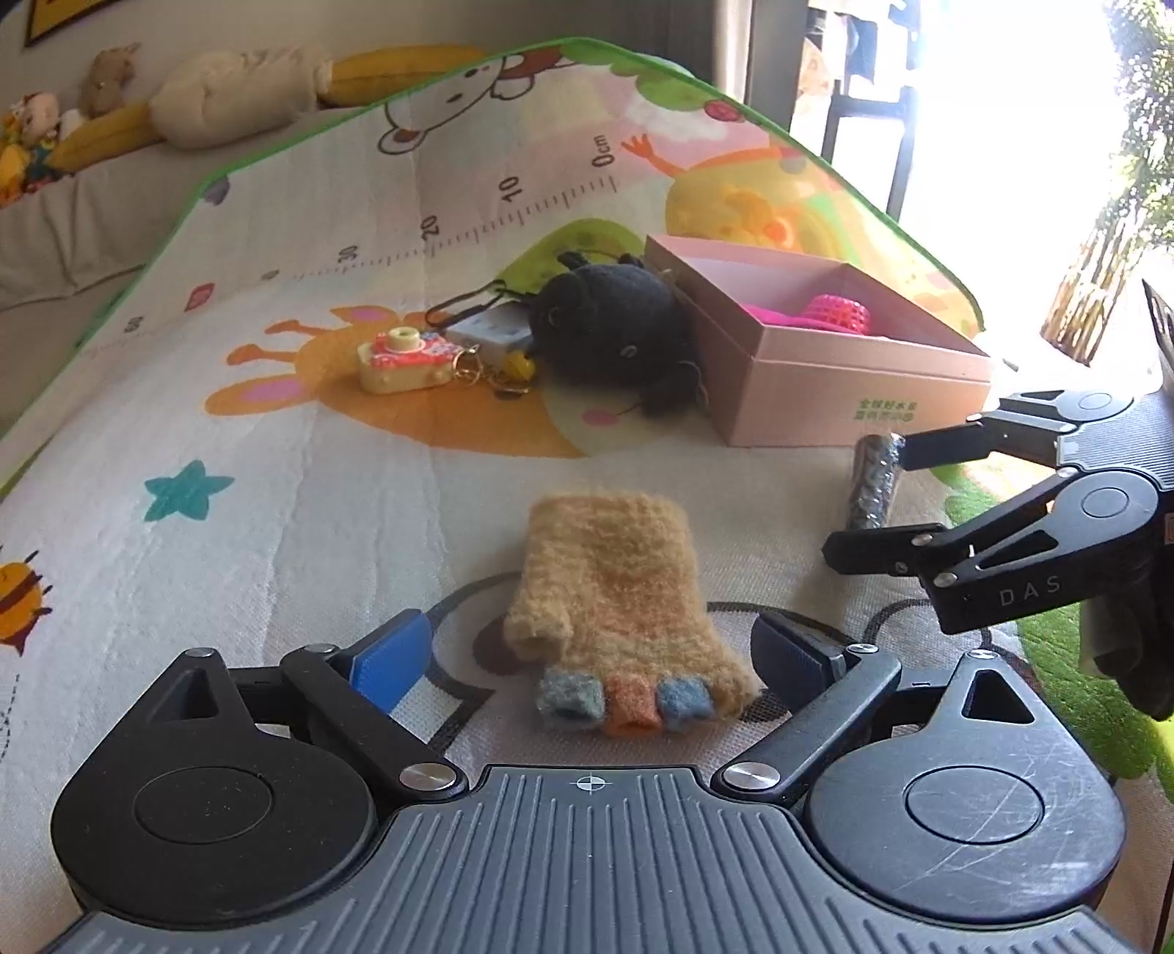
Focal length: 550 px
**will need to grip the fuzzy tan knitted glove located at (624,595), how wide is it**
About 61mm.

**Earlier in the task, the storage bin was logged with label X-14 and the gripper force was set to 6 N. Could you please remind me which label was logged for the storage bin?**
The storage bin was logged with label X-14.

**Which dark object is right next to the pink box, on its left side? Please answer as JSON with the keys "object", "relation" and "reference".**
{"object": "black plush toy", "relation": "next to", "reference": "pink box"}

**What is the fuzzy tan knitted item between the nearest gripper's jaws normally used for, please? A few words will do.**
Keeping a hand warm

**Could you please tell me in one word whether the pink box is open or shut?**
Open

